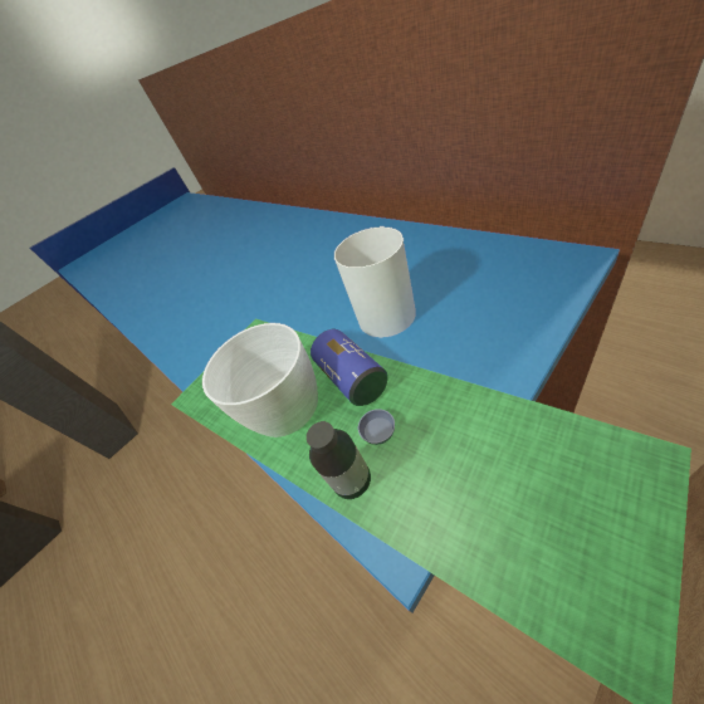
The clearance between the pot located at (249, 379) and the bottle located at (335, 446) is 0.07m.
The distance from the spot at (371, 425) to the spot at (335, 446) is 0.12m.
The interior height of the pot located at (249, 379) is 0.11m.
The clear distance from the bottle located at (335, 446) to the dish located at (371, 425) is 0.02m.
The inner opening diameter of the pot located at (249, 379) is 0.14m.
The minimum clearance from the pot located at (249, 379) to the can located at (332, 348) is 0.01m.
